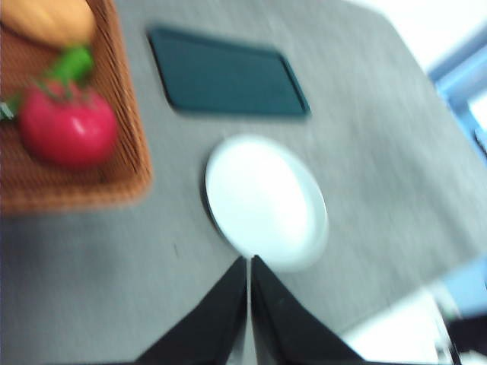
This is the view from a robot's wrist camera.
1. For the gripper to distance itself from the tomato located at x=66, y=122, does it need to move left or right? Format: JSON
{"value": "right"}
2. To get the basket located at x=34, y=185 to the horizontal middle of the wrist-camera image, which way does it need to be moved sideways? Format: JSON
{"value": "right"}
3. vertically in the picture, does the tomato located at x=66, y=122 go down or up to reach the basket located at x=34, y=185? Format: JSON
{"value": "down"}
